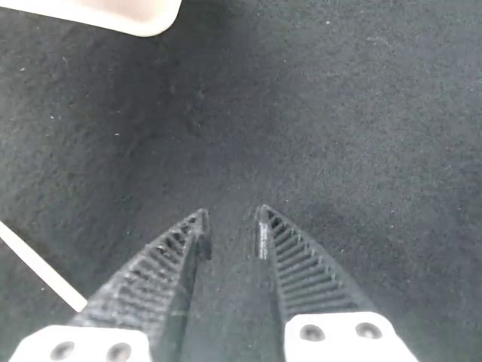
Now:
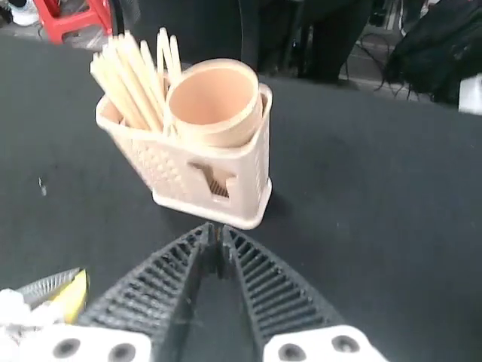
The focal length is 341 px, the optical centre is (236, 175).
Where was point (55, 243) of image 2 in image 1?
out of view
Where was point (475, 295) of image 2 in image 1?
out of view
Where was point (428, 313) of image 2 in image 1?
out of view
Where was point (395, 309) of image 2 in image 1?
[444, 222]
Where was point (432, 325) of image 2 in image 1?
out of view
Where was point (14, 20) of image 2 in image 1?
out of view
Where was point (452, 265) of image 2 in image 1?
out of view
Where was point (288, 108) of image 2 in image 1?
out of view
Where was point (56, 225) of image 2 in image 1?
out of view
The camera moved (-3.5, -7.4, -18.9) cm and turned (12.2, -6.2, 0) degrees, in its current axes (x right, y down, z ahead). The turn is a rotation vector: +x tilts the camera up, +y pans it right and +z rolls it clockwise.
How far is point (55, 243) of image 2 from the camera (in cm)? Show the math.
Same point in image 1: out of view, so can't triangulate
Depth by eye ~ 41.0 cm
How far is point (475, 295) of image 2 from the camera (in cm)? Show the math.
Same point in image 1: out of view, so can't triangulate
Depth by eye ~ 33.4 cm
